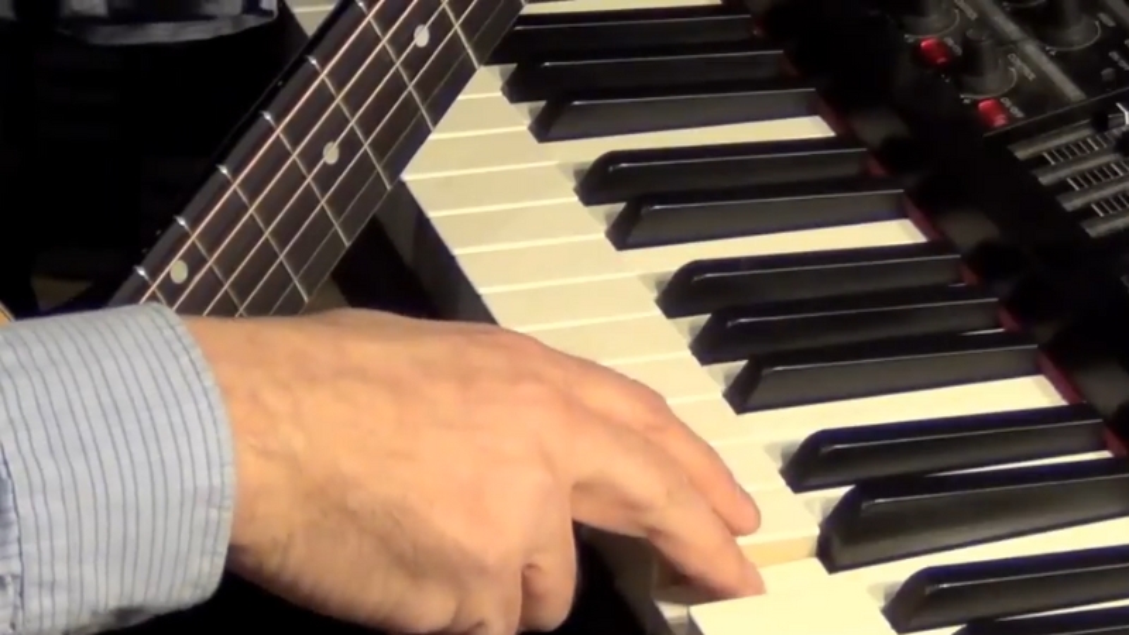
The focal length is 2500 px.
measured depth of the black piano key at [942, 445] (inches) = 27
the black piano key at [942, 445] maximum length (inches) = 4
